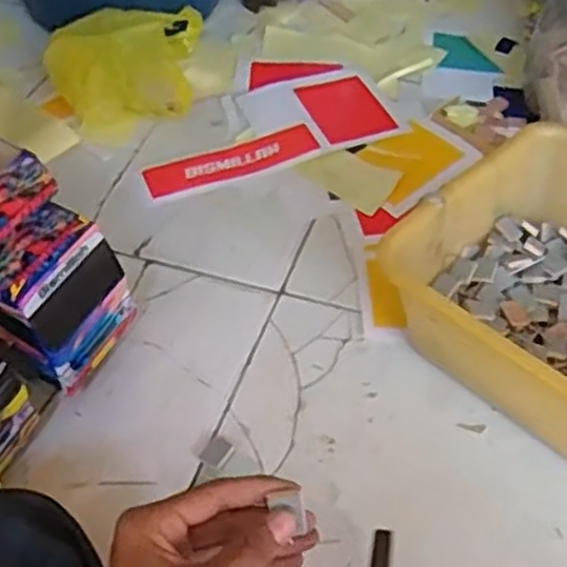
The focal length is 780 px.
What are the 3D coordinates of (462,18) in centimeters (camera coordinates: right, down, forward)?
(24.8, -36.8, 107.4)

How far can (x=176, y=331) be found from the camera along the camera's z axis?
714 mm

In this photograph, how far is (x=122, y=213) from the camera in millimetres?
813

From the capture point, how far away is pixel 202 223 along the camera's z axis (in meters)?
0.812

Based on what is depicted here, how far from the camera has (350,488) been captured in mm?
607

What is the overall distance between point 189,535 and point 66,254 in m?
0.266

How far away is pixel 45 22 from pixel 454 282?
1.996 ft

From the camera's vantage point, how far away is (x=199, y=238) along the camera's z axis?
0.799 meters

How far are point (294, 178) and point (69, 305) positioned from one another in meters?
0.318

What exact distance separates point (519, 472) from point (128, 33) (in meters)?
0.611

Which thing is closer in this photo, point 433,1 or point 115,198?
point 115,198

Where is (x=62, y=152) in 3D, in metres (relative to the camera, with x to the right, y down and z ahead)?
(-0.239, -0.143, 0.858)

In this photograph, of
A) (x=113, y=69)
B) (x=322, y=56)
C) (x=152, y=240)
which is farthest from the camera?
(x=322, y=56)

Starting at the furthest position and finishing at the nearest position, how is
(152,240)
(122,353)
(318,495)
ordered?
(152,240) > (122,353) > (318,495)

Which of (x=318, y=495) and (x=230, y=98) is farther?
(x=230, y=98)

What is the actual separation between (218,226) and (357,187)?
15.4cm

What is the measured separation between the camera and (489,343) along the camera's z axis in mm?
566

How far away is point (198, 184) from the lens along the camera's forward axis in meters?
0.846

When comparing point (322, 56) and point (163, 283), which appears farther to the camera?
point (322, 56)

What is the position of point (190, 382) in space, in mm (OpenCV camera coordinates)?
(-80, 86, 677)

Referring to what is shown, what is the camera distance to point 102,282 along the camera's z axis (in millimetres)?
632

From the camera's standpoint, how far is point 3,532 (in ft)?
1.502

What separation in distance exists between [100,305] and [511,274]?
36.5cm
